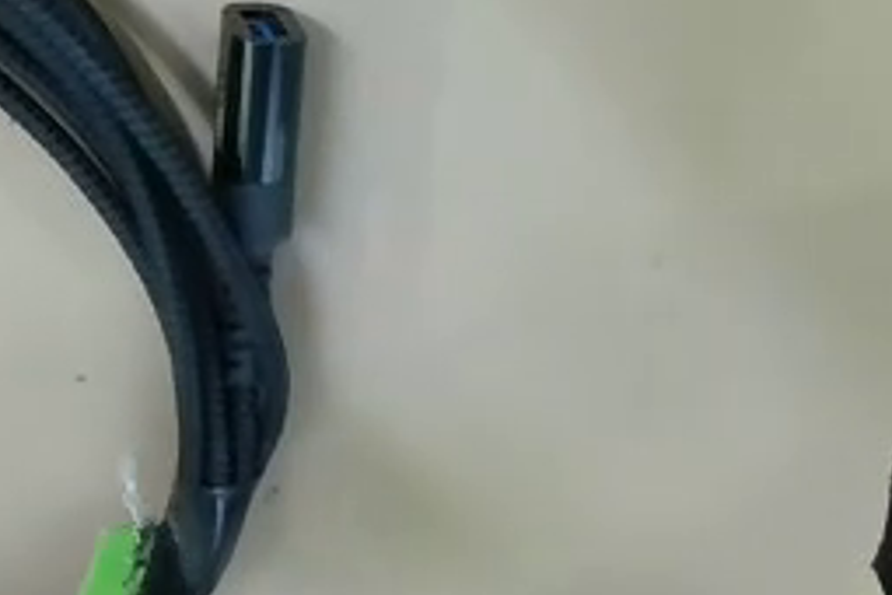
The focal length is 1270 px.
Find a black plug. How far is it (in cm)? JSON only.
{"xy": [264, 40], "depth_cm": 16.5}
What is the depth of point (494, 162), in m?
0.182
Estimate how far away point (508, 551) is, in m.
0.212
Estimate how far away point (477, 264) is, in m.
0.189
